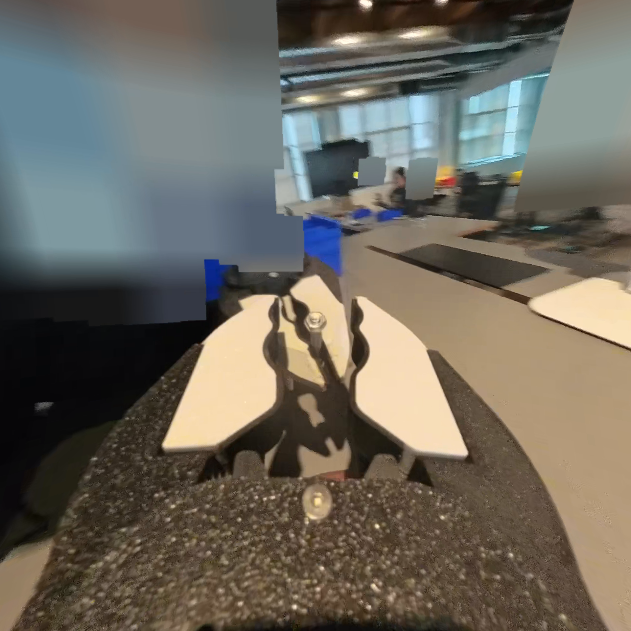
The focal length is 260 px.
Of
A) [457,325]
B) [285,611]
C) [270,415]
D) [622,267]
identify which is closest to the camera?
[285,611]

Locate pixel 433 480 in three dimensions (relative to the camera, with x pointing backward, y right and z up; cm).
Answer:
(-5.5, 2.5, -3.5)

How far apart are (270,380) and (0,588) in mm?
243

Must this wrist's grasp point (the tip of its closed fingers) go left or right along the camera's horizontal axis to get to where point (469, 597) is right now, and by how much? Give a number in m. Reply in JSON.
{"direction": "right", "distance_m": 0.023}

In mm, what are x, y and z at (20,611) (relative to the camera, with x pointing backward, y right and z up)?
(-148, -165, -166)

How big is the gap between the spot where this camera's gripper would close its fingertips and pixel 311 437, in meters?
0.128

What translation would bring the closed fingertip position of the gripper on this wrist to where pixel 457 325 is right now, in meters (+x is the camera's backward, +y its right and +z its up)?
(-0.164, 0.166, -0.022)

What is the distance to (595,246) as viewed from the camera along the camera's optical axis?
2.984 m

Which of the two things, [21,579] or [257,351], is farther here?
[21,579]

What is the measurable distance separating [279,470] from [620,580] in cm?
17.8

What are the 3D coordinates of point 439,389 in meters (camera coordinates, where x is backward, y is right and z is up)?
(-0.075, 0.035, -0.021)

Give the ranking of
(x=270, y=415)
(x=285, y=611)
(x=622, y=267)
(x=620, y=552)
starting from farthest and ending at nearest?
1. (x=622, y=267)
2. (x=620, y=552)
3. (x=270, y=415)
4. (x=285, y=611)

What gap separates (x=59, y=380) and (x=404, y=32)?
601.6cm

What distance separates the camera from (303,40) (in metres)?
3.718

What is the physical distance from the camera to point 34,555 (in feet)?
0.568

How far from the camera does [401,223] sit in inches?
118.45

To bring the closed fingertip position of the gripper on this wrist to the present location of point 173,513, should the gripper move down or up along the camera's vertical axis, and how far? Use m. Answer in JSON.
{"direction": "down", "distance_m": 0.045}

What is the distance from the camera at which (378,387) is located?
7.6 centimetres

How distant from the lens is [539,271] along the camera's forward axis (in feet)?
1.260

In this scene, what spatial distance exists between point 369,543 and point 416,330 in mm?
294

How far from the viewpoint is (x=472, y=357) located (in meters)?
0.256

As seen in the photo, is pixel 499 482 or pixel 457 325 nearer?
pixel 499 482

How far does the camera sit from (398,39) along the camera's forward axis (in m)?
4.071

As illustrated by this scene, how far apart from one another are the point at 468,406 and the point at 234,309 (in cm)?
15.6

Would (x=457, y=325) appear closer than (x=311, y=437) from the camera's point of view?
No

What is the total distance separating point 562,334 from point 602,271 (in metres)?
0.182

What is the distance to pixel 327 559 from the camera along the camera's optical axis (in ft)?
0.137
